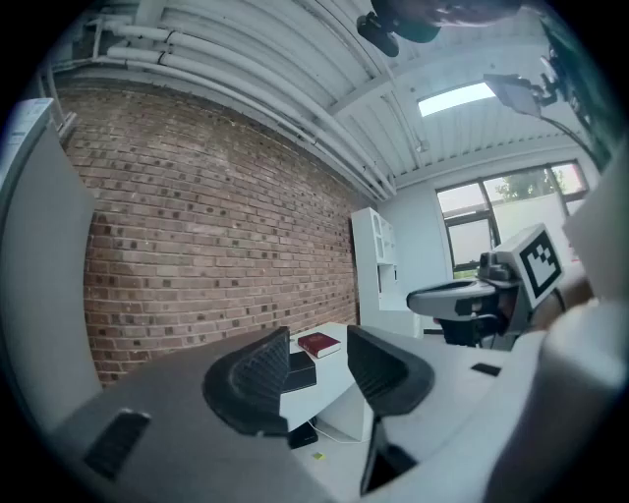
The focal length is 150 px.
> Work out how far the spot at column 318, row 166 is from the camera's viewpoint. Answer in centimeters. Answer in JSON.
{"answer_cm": 160.5}
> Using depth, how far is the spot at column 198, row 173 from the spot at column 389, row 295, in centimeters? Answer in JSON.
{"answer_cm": 225.4}
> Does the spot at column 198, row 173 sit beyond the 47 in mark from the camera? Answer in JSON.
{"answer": false}
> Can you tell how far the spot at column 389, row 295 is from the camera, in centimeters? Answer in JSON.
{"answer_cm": 177.7}
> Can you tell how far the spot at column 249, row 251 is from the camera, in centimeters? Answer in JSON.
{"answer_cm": 88.5}
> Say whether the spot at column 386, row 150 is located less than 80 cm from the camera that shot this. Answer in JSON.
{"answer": false}
